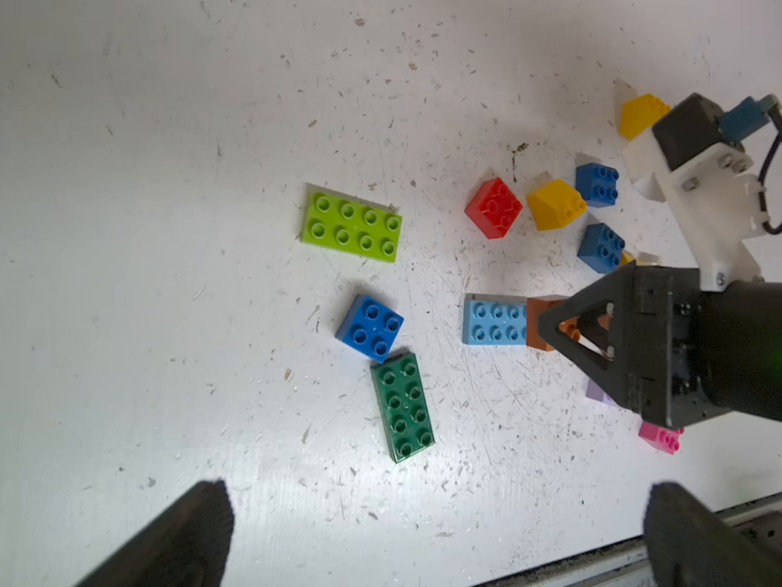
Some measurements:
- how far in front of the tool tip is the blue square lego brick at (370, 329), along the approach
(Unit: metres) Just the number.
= 0.168
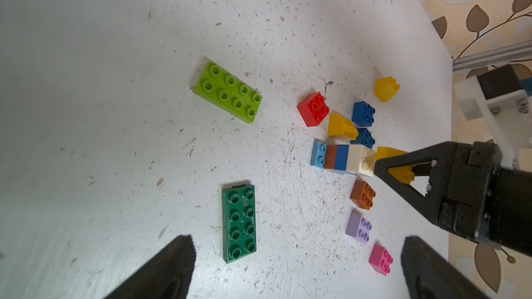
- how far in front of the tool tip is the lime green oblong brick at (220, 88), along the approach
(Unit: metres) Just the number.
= 0.138
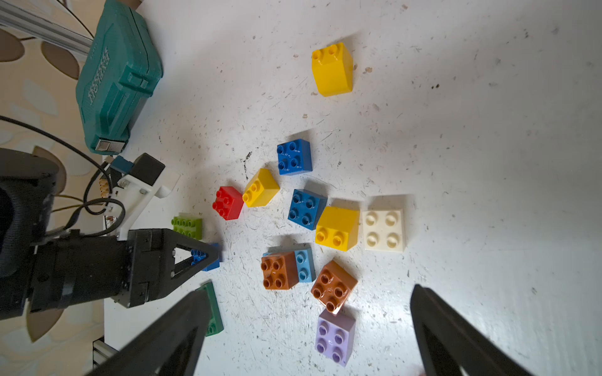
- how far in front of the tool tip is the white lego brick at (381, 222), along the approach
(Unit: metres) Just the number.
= 0.083
